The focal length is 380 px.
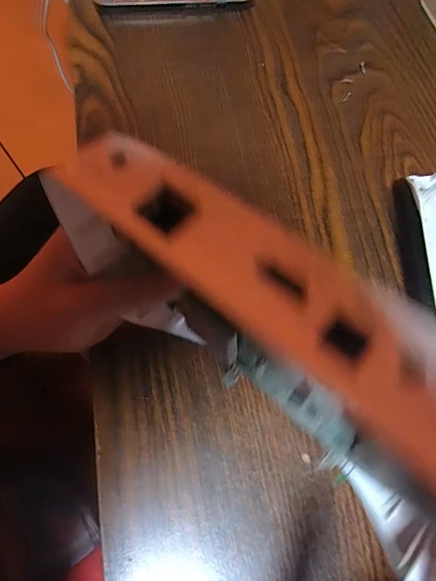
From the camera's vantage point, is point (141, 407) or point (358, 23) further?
point (358, 23)

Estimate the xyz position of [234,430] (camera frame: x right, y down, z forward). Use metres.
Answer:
(0.009, 0.078, 0.220)

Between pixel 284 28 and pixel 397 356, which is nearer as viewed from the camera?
pixel 397 356

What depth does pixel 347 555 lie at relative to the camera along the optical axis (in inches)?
8.00

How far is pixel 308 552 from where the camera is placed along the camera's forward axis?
0.667 ft

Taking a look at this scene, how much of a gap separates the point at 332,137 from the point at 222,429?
21.9 cm

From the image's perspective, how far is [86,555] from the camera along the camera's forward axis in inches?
13.45

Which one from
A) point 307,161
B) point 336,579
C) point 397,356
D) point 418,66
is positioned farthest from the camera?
point 418,66

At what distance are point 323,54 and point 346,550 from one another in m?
0.345

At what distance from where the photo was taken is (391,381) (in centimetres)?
8.1

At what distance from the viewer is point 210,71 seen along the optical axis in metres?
0.298

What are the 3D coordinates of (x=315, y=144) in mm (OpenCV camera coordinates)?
(72, -109, 279)

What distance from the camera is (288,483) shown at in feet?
0.698

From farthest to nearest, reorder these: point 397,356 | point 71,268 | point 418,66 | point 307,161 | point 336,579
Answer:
point 418,66 > point 307,161 > point 336,579 > point 71,268 > point 397,356

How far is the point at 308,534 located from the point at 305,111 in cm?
27.5

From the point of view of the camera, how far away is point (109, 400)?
221 mm

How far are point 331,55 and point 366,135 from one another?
0.083 m

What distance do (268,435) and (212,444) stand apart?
32mm

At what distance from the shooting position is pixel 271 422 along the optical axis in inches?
8.73

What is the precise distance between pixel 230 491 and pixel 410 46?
14.26 inches

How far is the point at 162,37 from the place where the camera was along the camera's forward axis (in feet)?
1.038

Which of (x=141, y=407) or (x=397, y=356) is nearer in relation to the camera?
(x=397, y=356)

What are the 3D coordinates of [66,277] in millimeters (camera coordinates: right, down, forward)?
(-67, -6, 168)
